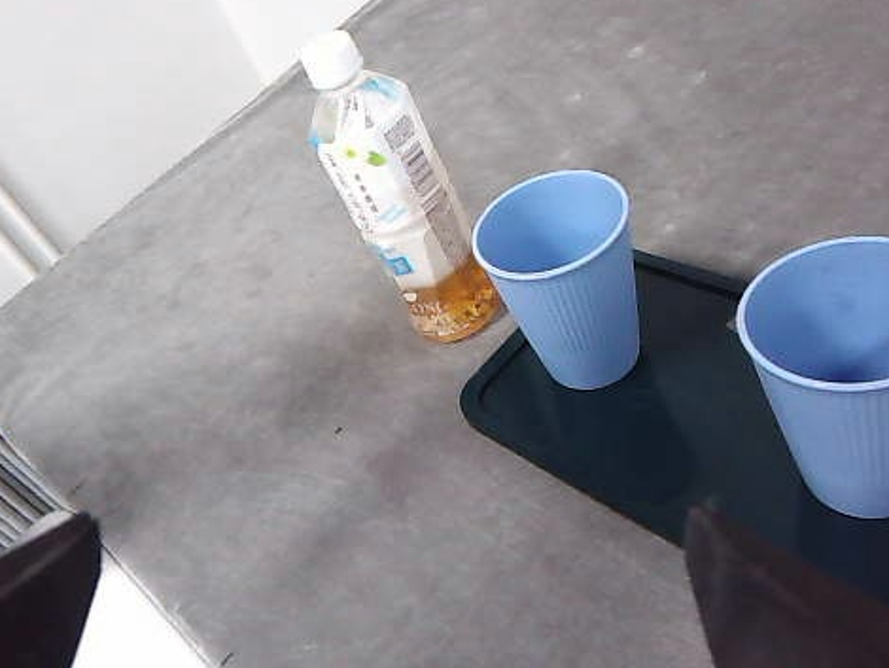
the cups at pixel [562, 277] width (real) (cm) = 7
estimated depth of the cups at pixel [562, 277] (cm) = 42
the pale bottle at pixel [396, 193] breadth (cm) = 6
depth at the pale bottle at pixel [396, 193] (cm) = 49
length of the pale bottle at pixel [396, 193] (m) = 0.21
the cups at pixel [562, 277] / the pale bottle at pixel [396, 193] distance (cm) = 12
